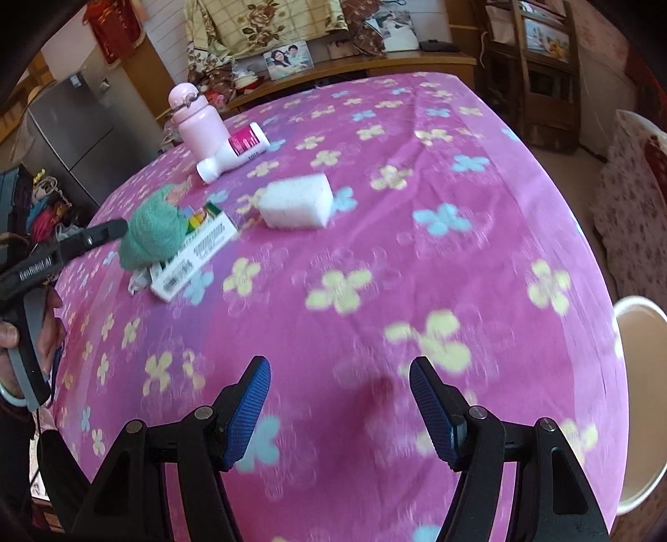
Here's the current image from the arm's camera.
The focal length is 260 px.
**Depth estimate for point <510, 394>, please. Measure in meters. Tell me briefly.**
It's roughly 0.109 metres from the lens.

**Could you estimate how far point <171, 212> is from the camera (meters)? Tell me briefly.**
About 0.169 metres.

**In three-dimensional space, how far apart are point <494, 412> and point <319, 387> (meters)? Tell me briefly.**
~0.100 metres

**What's the camera depth reading for point <432, 373> (meters)? Tell me briefly.**
About 0.097 metres from the camera.

**Do you think point <534, 370> or point <386, 219> is closer to the camera? Tell me briefly.**
Point <534, 370> is closer.

**What distance separates point <494, 412> from the camera (meters)? Tell me briefly.**
Close to 0.107 metres.

**Does point <319, 387> sit beyond the 0.2 metres mark from the camera? Answer yes or no.**
no

